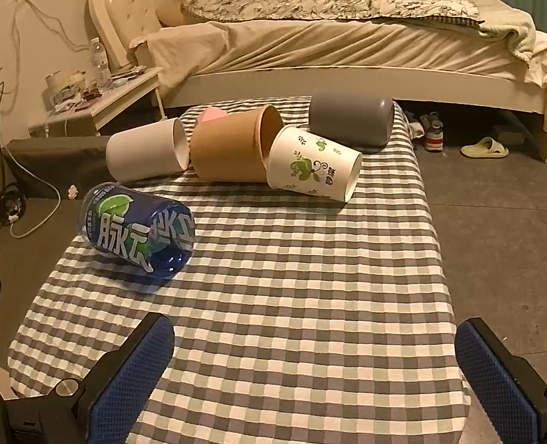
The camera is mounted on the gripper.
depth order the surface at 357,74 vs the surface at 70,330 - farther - The surface at 357,74.
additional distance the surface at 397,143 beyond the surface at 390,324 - 20 cm.
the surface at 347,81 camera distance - 123 cm.
